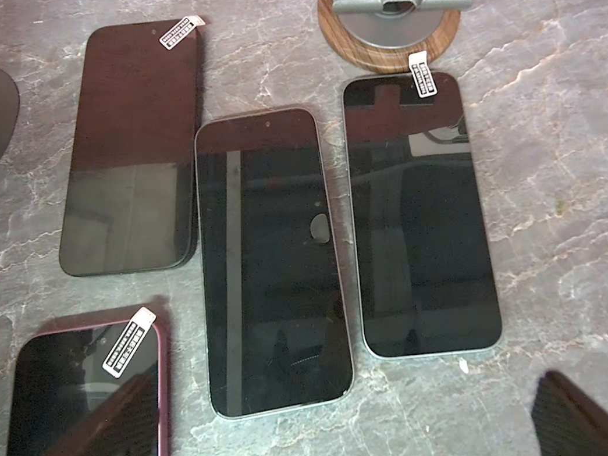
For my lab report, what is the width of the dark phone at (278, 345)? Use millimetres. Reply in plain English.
That'd be about 69 mm.
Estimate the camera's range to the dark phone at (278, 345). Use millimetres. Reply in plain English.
Its depth is about 194 mm.
